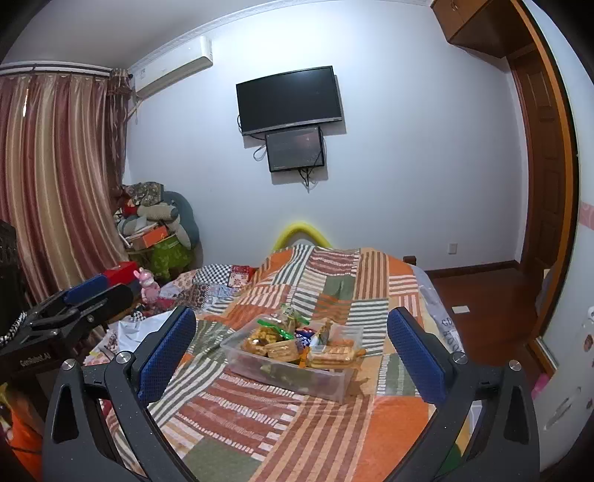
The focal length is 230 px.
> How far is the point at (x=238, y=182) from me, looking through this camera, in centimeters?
171.1 centimeters
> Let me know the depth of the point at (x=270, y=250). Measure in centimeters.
184.9 centimeters
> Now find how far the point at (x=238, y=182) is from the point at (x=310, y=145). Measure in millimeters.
628 millimeters
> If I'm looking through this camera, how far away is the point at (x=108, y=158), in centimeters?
151.8 centimeters
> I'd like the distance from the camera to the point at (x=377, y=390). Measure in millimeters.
323 millimeters
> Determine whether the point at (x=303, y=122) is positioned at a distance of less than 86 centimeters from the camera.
nope
